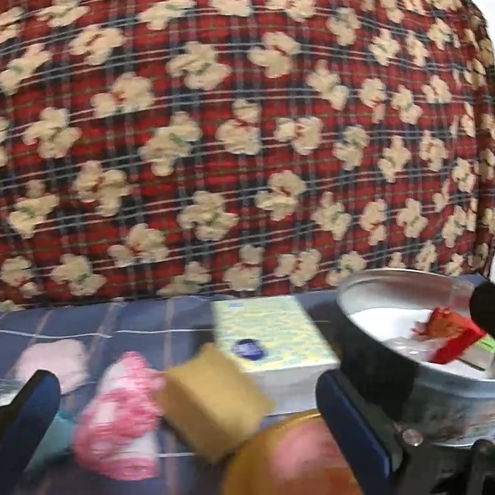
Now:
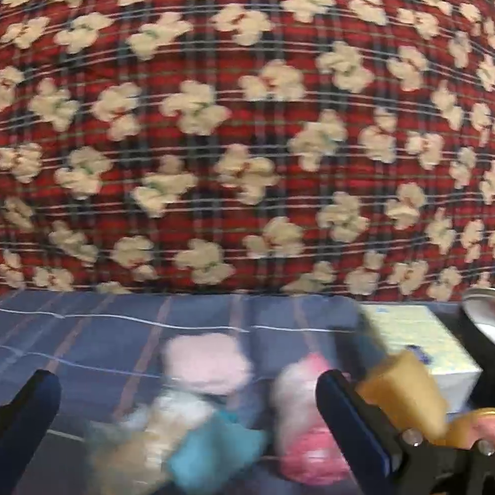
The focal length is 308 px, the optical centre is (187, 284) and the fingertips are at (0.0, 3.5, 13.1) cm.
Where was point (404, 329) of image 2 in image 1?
[248, 323]
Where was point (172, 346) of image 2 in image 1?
[25, 353]
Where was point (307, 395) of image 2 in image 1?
[107, 392]
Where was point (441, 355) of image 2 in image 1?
[284, 348]
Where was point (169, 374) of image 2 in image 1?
[17, 376]
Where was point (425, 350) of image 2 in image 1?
[263, 344]
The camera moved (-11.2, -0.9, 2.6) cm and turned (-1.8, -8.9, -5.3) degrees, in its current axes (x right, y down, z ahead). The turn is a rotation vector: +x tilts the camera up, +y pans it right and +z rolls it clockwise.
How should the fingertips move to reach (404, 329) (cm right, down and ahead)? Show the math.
In image 1: (248, 323)
Lens distortion: too large to triangulate
Depth by eye ~ 23.5 cm
Right of the camera ~ 20.4 cm
Down from the camera ~ 4.2 cm
From the fingertips = (right, down, depth) - fingertips = (20.4, 4.2, 23.5) - (0.0, 3.5, 13.1) = (20.4, 0.7, 10.4) cm
Would closing now pinch that exact spot? no
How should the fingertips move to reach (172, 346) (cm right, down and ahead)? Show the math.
In image 1: (25, 353)
Lens distortion: too large to triangulate
Depth by eye ~ 27.7 cm
Right of the camera = (x - centre x) * depth / focal length = (172 - 187) * 27.7 / 308 = -1.3 cm
Down from the camera = (y - centre y) * depth / focal length = (346 - 284) * 27.7 / 308 = 5.6 cm
From the fingertips = (right, down, depth) - fingertips = (-1.3, 5.6, 27.7) - (0.0, 3.5, 13.1) = (-1.3, 2.1, 14.6) cm
Would closing now pinch that exact spot? no
